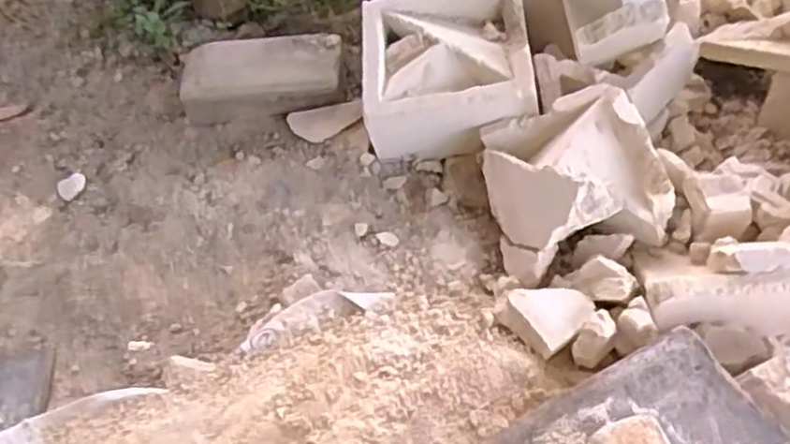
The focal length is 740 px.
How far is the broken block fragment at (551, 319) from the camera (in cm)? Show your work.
Opposite edges: (508, 291), (570, 341)
Actual size ≈ 7.8 cm
Size in the image = √((570 − 508)² + (341 − 291)²) = 80 px
Distance = focal length × actual size / size in the image = 740 × 7.8 / 80 = 72.2 cm
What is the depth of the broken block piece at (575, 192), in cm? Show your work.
Opposite edges: (491, 211), (658, 157)
Actual size ≈ 19.0 cm
Size in the image = √((658 − 491)² + (211 − 157)²) = 176 px
Distance = focal length × actual size / size in the image = 740 × 19.0 / 176 = 79.9 cm
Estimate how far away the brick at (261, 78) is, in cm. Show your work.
Opposite edges: (180, 87), (342, 66)
Actual size ≈ 21.9 cm
Size in the image = √((342 − 180)² + (87 − 66)²) = 163 px
Distance = focal length × actual size / size in the image = 740 × 21.9 / 163 = 99.4 cm
